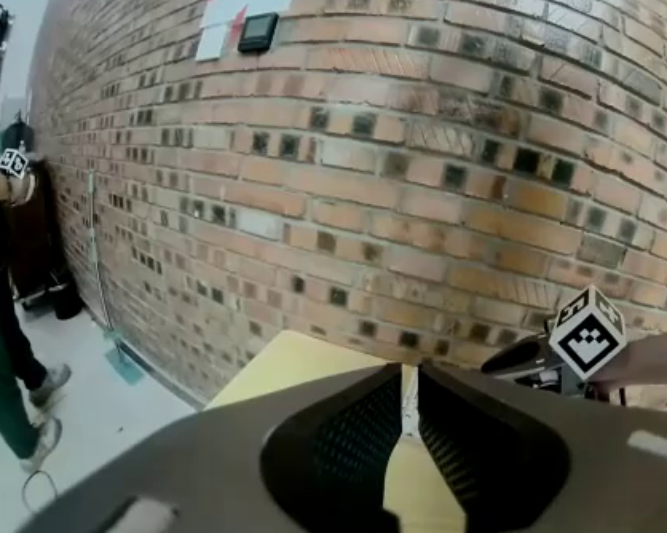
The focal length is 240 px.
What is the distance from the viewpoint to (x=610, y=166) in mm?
225

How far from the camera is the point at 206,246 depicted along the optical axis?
66.2cm

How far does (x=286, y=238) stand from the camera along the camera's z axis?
0.546m

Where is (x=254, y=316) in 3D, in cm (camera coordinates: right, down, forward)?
(-21.9, 13.7, 67.6)

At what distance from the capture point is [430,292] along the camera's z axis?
454mm

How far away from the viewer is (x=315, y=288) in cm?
56.1

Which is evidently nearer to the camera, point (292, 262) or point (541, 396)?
point (541, 396)

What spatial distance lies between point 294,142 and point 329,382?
1.573 feet

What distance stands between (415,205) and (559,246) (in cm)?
29.3

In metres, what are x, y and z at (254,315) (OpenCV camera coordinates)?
(-0.218, 0.132, 0.674)

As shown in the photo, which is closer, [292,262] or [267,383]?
[267,383]

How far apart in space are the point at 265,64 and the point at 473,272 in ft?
2.014

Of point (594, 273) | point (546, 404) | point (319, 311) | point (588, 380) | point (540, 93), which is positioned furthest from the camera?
point (319, 311)

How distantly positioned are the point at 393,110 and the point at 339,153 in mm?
128

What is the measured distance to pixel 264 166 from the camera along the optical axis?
1.670ft

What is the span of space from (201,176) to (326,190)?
358 mm

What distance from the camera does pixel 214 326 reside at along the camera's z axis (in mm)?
773

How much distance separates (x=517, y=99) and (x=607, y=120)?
0.609 ft

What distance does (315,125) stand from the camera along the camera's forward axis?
434 mm

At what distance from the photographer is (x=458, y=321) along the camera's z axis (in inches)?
17.72

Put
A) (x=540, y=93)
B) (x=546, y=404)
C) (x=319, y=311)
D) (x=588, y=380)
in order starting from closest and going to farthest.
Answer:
1. (x=546, y=404)
2. (x=588, y=380)
3. (x=540, y=93)
4. (x=319, y=311)

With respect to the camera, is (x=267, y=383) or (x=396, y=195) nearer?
(x=396, y=195)

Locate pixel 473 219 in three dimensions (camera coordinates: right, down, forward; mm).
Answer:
(246, -85, 374)
